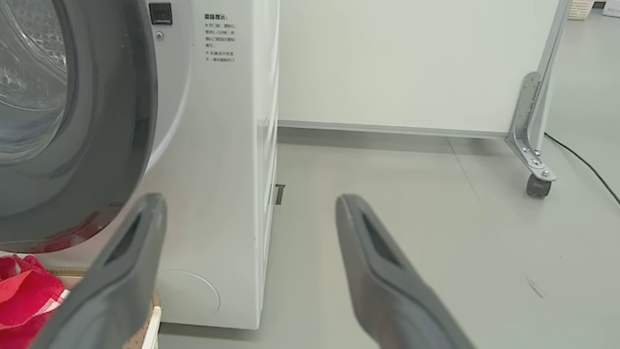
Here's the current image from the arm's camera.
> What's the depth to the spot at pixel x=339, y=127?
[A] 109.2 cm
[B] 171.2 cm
[A]
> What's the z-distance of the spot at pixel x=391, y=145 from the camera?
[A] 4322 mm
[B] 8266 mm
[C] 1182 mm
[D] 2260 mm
[C]
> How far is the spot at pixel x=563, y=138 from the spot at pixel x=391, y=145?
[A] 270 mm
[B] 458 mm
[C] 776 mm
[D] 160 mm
[B]
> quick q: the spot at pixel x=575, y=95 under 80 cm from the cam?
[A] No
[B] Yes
[A]
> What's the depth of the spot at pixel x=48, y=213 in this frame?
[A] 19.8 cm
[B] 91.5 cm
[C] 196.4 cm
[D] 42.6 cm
[D]
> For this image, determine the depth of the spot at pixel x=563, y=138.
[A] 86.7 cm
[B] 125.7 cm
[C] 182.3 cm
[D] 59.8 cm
[B]
